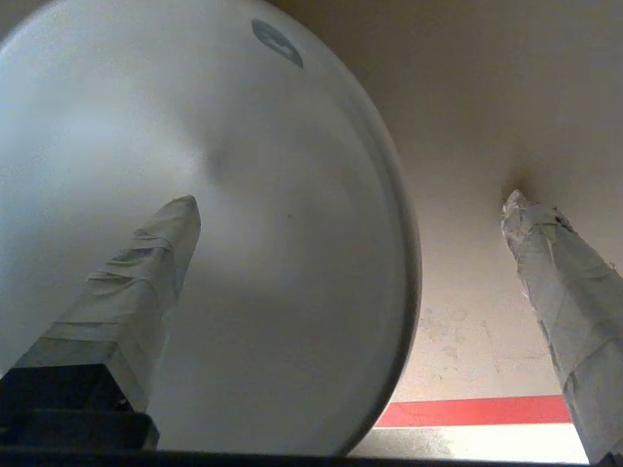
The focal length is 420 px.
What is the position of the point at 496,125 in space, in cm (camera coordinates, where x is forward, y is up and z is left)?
(12.4, 3.3, -5.6)

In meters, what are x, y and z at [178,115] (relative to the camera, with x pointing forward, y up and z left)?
(0.120, 0.034, 0.038)

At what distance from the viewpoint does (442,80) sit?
126mm

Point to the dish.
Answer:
(268, 225)

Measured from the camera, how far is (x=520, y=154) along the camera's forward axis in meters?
0.123

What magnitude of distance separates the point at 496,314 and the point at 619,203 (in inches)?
1.87

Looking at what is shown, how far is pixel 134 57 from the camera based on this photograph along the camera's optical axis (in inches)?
4.15

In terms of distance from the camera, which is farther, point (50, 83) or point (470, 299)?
point (470, 299)

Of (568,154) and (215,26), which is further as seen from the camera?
(568,154)

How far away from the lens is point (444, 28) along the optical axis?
124 millimetres

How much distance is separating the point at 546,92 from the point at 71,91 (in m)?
0.131

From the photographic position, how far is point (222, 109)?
0.118 metres

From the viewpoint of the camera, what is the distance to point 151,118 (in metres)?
0.120

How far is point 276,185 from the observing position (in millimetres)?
127

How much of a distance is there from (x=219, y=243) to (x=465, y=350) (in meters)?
0.089

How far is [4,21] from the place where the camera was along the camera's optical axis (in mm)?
172

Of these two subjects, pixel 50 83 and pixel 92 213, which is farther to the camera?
pixel 92 213
